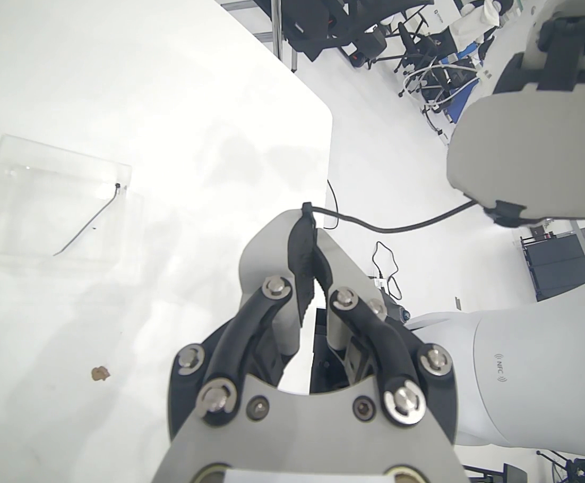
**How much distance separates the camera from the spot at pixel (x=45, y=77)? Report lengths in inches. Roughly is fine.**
9 in

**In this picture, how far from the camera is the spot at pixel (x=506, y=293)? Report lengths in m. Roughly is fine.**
3.49 m

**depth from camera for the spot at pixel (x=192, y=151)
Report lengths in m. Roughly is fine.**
0.33 m

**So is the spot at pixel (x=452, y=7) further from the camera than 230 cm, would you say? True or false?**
True

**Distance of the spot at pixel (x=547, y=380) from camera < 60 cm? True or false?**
True

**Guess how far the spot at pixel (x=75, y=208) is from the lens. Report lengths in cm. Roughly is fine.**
23 cm

